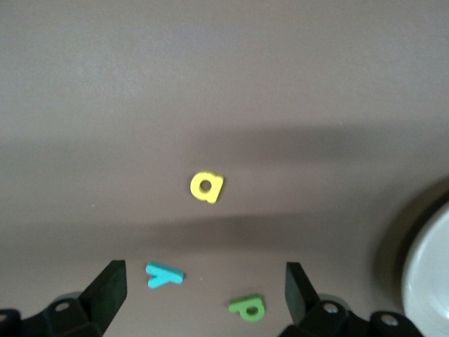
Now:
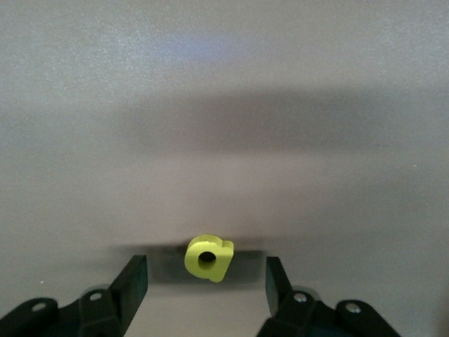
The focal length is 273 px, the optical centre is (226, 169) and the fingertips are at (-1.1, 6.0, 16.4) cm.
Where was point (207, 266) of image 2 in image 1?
[205, 191]
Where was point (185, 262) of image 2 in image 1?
[189, 187]
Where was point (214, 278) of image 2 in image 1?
[210, 199]
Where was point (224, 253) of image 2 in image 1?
[217, 180]
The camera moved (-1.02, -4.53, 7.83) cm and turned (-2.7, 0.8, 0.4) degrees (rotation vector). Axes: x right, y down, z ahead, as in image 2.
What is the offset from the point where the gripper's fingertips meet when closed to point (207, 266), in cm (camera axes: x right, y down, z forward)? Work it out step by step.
In image 1: (205, 191)
Lens distortion: small
With the camera's turn undone = (205, 191) rotated by (2.7, -0.8, -0.4) degrees = (201, 178)
Shift in y = 178 - 266 = -88 px
Pixels from centre = 178 - 169 = 9 px
Depth = (focal length × move down - pixels from centre × move ahead) / shift = (273 × (-4.53) - 9 × 7.83) / (-88) = (-1236.69 - 70.47) / (-88) = -1307.16 / (-88) = 14.9 cm
Right of the camera = (x - centre x) × depth / focal length = (207 - 226) × 14.9 / 273 = -1.0 cm
Down from the camera = (y - centre y) × depth / focal length = (266 - 169) × 14.9 / 273 = 5.3 cm
Offset = (right, down, depth) - fingertips = (-1.0, 5.3, 14.9) - (-1.1, 6.0, 16.4) = (0.1, -0.7, -1.5) cm
Between the fingers? yes
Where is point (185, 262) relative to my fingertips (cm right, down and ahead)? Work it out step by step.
In image 1: (189, 187)
Lens distortion: small
With the camera's turn undone = (189, 187) rotated by (2.7, -0.8, -0.4) degrees = (185, 174)
Shift in y = 174 - 262 = -88 px
Pixels from centre = 174 - 169 = 5 px
Depth = (focal length × move down - pixels from centre × move ahead) / shift = (273 × (-4.53) - 5 × 7.83) / (-88) = (-1236.69 - 39.15) / (-88) = -1275.84 / (-88) = 14.5 cm
Right of the camera = (x - centre x) × depth / focal length = (185 - 226) × 14.5 / 273 = -2.2 cm
Down from the camera = (y - centre y) × depth / focal length = (262 - 169) × 14.5 / 273 = 4.9 cm
Offset = (right, down, depth) - fingertips = (-2.2, 4.9, 14.5) - (-1.1, 6.0, 16.4) = (-1.1, -1.1, -1.9) cm
Between the fingers? maybe
